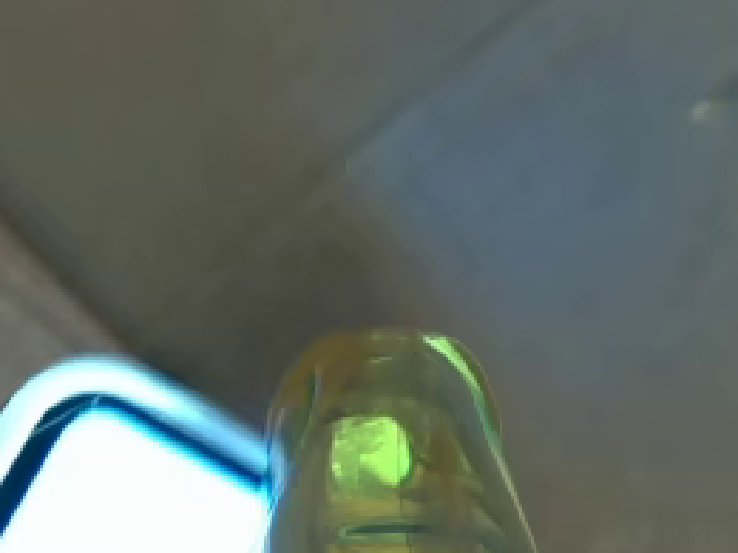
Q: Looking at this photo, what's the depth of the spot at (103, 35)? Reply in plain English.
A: The spot at (103, 35) sits 293 millimeters from the camera.
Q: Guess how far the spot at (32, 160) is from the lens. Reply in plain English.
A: The photo places the spot at (32, 160) at a depth of 334 millimeters.
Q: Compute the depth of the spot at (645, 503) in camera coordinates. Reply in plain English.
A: Relative to the camera, the spot at (645, 503) sits at a depth of 276 millimeters.
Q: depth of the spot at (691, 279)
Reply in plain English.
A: In this image, the depth of the spot at (691, 279) is roughly 232 millimeters.
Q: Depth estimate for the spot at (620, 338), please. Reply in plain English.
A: The scene depth at the spot at (620, 338) is 251 millimeters.
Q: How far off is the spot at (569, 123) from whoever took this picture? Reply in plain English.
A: The spot at (569, 123) has a depth from the camera of 229 millimeters.
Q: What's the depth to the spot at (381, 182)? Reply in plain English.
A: The distance from the camera to the spot at (381, 182) comes out to 267 millimeters.
